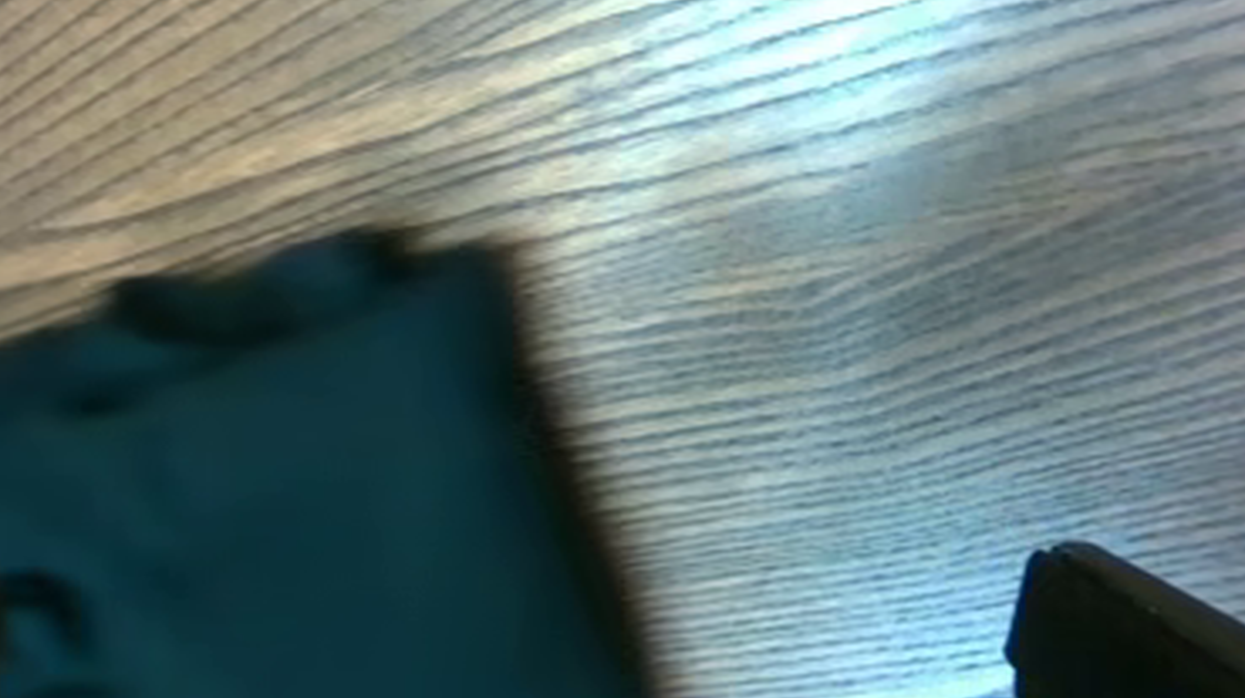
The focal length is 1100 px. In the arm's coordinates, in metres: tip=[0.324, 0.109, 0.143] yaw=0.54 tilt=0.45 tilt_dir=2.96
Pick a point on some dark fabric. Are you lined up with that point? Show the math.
Dark fabric: pixel (231, 467)
Spot straight below the gripper: (749, 271)
Offset right in the image: about -0.125 m
Offset up in the image: about -0.058 m
Image right, in the arm's axes = (cos(yaw), sin(yaw)) = (cos(0.54), sin(0.54)) = (0.858, 0.514)
Image up, in the arm's axes = (-sin(yaw), cos(yaw)) = (-0.514, 0.858)
Move = offset right * image right + offset up * image up = -0.125 * (0.858, 0.514) + (-0.058) * (-0.514, 0.858) = (-0.077, -0.114) m
Target = tip + move = (0.324, 0.109) + (-0.077, -0.114) = (0.247, -0.005) m
Length of the move = sqrt((-0.077)^2 + (-0.114)^2) = 0.138 m
Lined up (within 0.02 m)? 0.138 >= 0.02, so no
